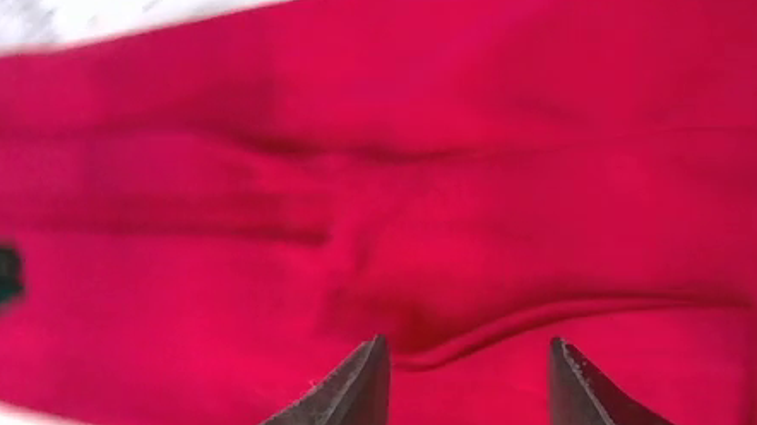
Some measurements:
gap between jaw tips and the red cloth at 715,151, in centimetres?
12.2 cm.
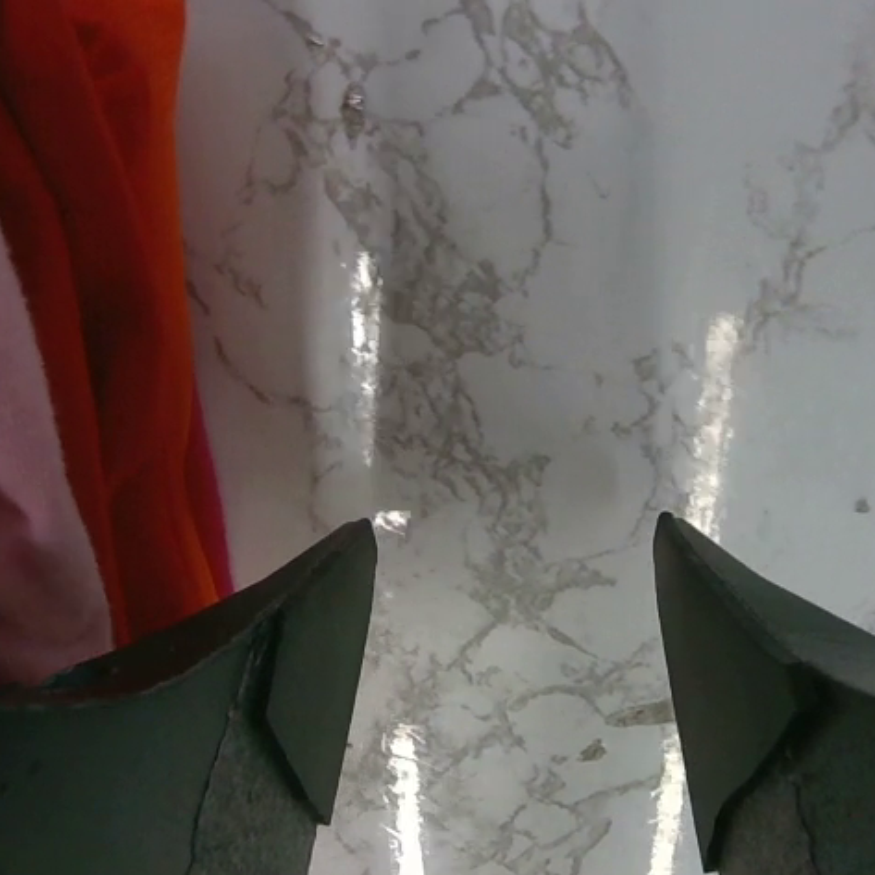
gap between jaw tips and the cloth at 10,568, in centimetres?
8.6 cm.
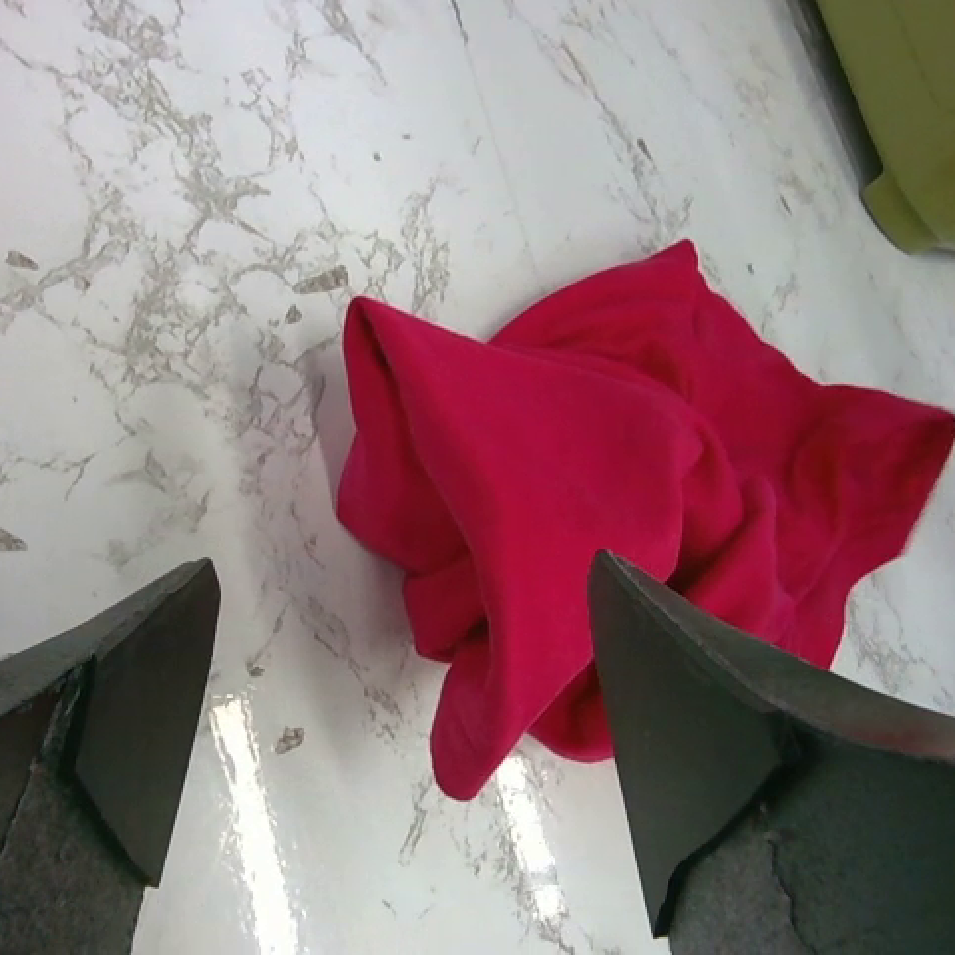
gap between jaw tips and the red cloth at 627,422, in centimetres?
12.3 cm.
